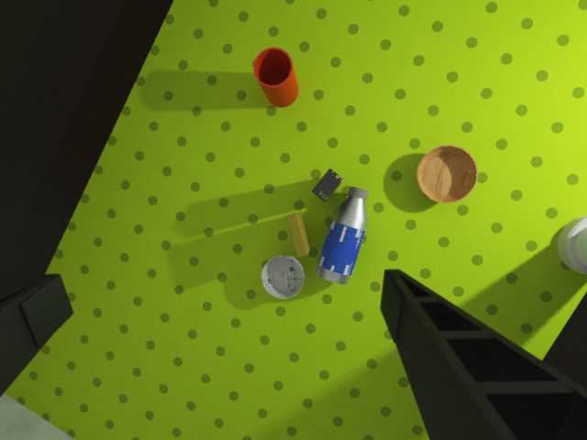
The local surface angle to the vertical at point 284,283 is 90°.
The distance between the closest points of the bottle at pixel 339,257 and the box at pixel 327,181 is 1.5 centimetres.
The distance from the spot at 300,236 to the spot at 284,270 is 11.5 centimetres.
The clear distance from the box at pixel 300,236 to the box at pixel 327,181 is 3.5 centimetres.
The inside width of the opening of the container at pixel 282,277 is 6.5 centimetres.
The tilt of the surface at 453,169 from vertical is 90°.
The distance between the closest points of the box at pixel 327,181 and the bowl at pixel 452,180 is 11.2 centimetres.
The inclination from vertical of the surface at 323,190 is 90°.
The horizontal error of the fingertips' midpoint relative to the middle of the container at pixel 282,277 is 8.7 centimetres.
